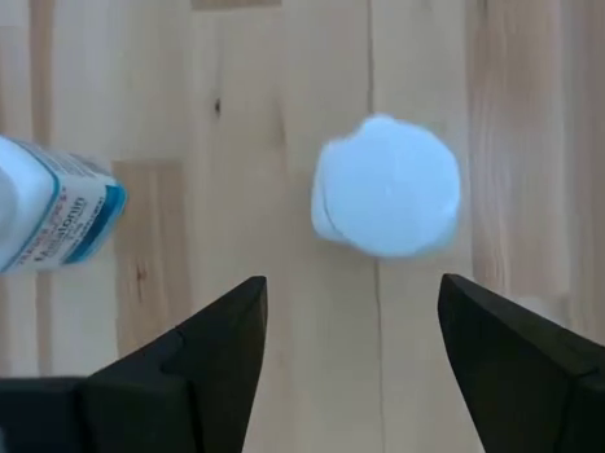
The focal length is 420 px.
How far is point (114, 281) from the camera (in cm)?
21.4
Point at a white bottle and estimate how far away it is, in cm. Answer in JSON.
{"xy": [9, 206], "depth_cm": 14.6}
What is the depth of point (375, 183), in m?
0.120
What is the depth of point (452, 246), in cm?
19.9
